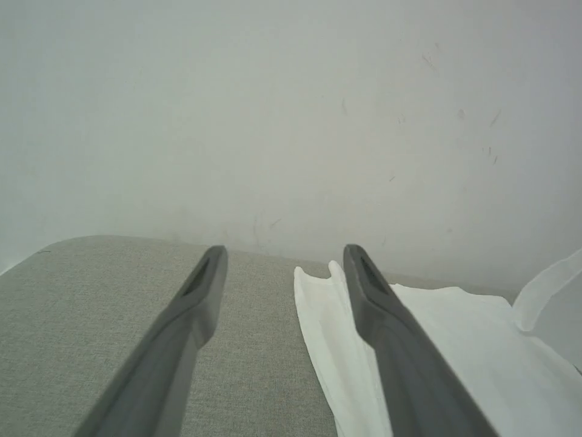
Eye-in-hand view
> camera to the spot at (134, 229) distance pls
Roughly 60.7 centimeters from the viewpoint.
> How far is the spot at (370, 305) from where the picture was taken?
I'd say 7.9 centimeters.
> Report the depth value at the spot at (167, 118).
Estimated at 51.2 centimeters.
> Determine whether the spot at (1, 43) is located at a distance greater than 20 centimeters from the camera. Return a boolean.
True
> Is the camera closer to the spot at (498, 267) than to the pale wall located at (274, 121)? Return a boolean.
False
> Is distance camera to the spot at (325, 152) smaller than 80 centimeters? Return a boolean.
True
